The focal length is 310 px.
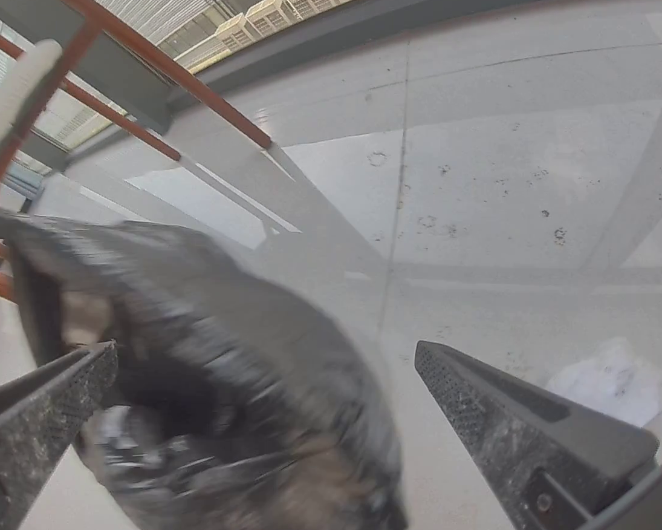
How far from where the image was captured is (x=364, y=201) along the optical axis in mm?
449

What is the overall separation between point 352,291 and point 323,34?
0.512 meters

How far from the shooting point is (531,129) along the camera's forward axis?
0.356 meters

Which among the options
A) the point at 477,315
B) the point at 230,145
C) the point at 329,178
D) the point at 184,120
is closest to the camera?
the point at 477,315

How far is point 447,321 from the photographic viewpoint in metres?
0.356

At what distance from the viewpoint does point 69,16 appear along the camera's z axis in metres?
0.481

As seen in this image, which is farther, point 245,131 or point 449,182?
point 245,131

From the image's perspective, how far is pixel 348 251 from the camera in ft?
1.443

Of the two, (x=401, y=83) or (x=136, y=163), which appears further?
(x=136, y=163)

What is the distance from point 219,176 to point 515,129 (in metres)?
0.564

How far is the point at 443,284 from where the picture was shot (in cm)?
36.9

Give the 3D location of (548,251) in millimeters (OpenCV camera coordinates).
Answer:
(238, -5, 320)

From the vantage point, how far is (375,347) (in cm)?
38.5

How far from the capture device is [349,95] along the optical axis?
1.717 feet

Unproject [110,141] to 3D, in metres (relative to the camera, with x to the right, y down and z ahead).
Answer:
(-1.042, -0.554, 1.174)

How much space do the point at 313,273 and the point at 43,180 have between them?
2829 mm

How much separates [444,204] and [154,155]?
35.08 inches

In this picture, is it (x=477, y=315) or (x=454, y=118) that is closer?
(x=477, y=315)

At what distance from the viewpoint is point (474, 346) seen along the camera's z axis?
33.4cm

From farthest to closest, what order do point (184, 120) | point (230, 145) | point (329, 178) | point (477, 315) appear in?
point (184, 120) → point (230, 145) → point (329, 178) → point (477, 315)

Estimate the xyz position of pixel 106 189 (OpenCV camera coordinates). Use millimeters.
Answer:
(-868, -267, 999)

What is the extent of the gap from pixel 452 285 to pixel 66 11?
3.565 feet

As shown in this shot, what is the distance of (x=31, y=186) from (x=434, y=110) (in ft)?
9.795
